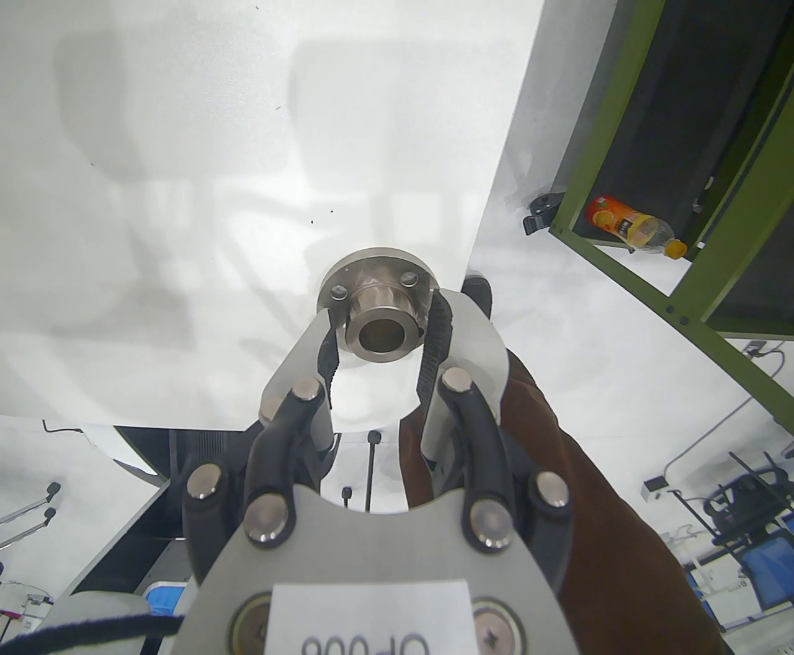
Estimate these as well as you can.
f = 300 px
The real-world distance between the orange drink bottle @ (633, 226) and the round metal flange @ (378, 310) is approximately 638 millimeters.
End to end, the orange drink bottle @ (633, 226) spans about 191 millimeters.
A gripper closing on the orange drink bottle @ (633, 226) needs an opening of about 63 millimeters.
